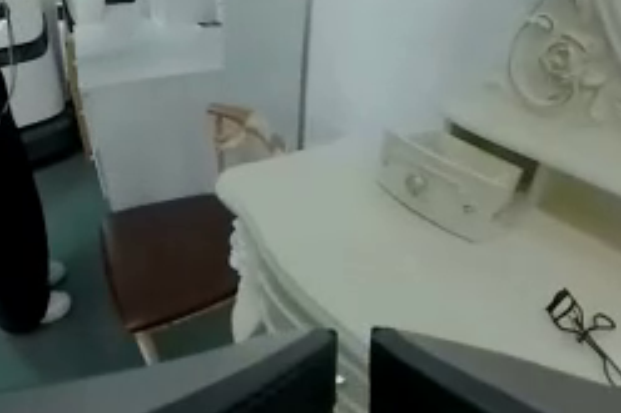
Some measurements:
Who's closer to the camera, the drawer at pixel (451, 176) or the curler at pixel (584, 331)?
the curler
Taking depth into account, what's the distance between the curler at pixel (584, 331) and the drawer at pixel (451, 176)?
0.226m
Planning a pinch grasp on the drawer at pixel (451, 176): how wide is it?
0.185m
